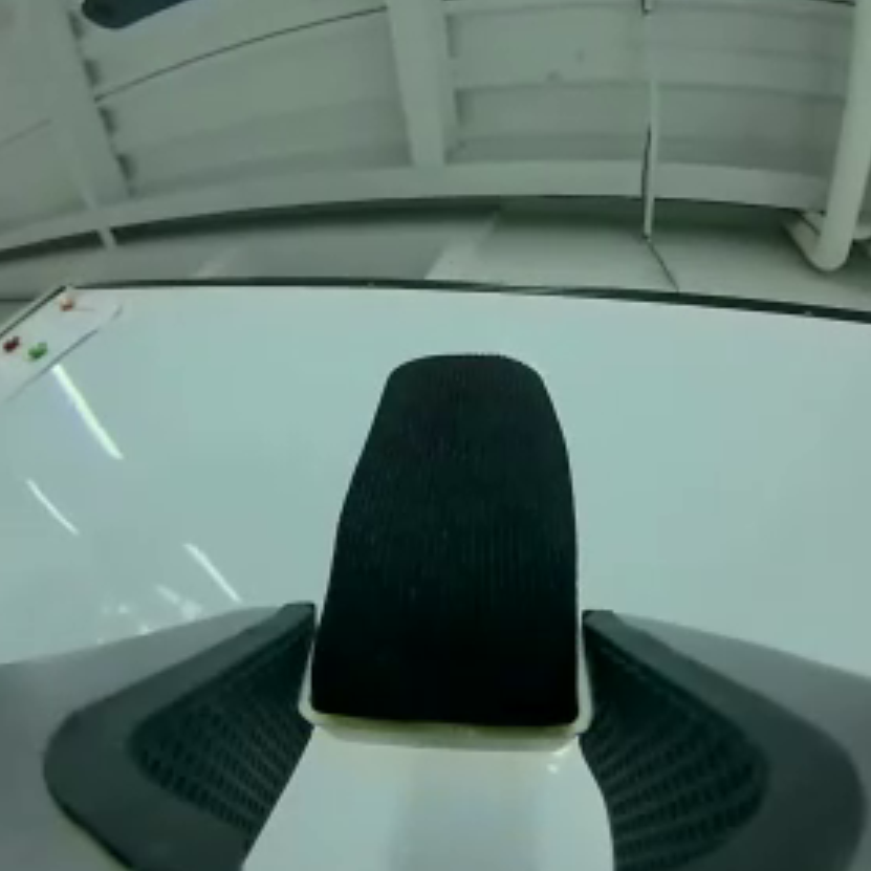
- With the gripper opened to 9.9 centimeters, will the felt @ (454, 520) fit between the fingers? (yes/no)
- Yes
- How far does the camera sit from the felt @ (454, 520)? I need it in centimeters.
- That's 10.6 centimeters.
